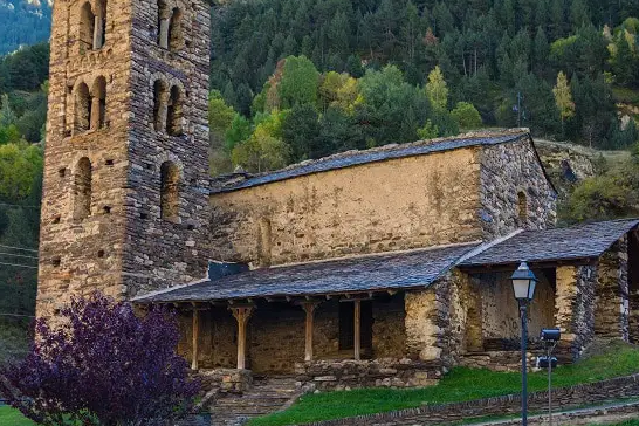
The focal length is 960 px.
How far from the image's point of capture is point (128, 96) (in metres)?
31.2

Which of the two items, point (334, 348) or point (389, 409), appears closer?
point (389, 409)

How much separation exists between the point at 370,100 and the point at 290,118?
25.6 ft

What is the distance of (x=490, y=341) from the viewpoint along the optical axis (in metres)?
26.5

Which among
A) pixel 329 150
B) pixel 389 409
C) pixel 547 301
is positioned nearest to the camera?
pixel 389 409

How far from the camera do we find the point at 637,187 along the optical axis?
6328 centimetres

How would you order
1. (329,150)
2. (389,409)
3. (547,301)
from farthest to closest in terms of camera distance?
(329,150) > (547,301) > (389,409)

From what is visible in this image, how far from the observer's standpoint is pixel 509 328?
27.7 metres

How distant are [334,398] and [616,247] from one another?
9608 millimetres

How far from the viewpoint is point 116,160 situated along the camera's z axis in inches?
1217

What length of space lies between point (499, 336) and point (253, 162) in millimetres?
40546

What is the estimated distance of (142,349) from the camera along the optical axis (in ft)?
62.4

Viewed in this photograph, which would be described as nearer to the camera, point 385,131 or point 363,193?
point 363,193

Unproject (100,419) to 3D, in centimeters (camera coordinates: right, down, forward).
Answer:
(-419, 395, 1854)

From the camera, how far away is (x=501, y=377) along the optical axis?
23366mm

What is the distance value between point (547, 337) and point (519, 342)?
866 cm

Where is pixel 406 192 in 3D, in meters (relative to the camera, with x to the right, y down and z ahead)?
(2.66, -0.63, 29.30)

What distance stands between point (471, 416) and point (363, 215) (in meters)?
10.7

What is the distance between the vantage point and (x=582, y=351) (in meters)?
24.7

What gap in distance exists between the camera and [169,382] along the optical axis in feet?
61.9

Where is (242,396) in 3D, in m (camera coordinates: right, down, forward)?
(-2.03, 4.86, 25.65)

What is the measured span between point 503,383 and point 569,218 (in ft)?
131

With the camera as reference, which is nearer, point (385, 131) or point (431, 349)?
point (431, 349)
